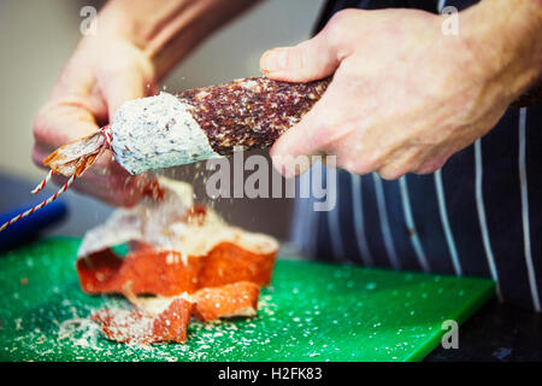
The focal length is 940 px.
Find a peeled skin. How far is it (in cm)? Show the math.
Position in the image: (172, 267)
Opposite edges: (78, 274), (274, 259)
Size in pixels = √((274 − 78)² + (274 − 259)²) = 197 px
Actual size ≈ 17.0 cm
Depth = focal length × actual size ÷ size in pixels = 940 × 17.0 ÷ 197 = 81.1 cm
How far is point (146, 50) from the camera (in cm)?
89.4
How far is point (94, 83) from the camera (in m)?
0.84
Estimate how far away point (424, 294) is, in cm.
79.9
